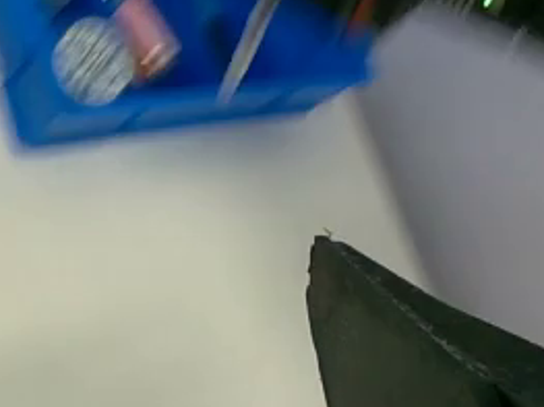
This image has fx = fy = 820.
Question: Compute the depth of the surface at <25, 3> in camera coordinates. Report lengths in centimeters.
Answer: 53.9 centimeters

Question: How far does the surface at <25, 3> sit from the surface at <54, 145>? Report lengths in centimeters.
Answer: 11.1 centimeters

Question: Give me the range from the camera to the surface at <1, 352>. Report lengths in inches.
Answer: 20.7 inches

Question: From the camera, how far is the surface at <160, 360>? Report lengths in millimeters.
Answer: 609 millimeters

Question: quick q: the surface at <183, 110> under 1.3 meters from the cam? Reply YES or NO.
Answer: YES

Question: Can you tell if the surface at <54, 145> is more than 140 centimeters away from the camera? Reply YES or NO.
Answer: NO

